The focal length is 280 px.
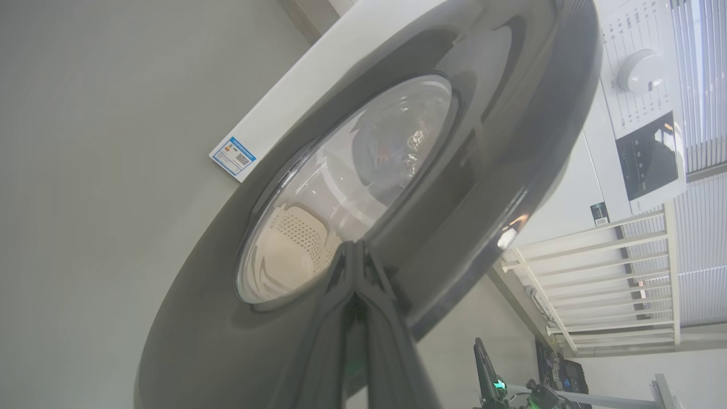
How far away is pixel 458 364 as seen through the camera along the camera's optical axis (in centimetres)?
113.0

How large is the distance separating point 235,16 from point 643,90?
3.481ft

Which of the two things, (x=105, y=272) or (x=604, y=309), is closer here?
(x=105, y=272)

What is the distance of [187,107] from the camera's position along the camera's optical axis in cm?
67.9

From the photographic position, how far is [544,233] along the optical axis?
576 mm

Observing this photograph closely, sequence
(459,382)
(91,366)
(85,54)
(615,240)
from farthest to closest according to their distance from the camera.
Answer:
(615,240)
(459,382)
(85,54)
(91,366)

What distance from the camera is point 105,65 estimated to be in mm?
572

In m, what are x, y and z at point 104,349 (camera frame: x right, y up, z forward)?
(-0.422, -0.244, 0.431)

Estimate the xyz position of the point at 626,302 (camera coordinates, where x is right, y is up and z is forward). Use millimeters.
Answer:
(1523, -601, 1564)

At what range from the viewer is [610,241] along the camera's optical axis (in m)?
1.375

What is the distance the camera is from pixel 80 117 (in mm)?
511

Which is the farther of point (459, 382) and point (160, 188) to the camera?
point (459, 382)

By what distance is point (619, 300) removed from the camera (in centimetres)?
157.6

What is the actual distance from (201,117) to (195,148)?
0.093 m

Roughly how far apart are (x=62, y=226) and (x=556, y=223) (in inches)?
35.35

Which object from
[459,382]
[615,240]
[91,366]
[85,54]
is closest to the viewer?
[91,366]

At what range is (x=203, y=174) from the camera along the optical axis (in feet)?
2.140

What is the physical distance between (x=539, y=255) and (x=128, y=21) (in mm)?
1997

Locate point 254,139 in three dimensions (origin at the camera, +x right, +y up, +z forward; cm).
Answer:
(-23.1, 12.5, 58.8)

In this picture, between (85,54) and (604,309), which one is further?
(604,309)

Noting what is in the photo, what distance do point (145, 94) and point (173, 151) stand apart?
146 millimetres

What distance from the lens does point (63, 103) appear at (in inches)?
19.53

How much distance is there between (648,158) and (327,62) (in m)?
0.525
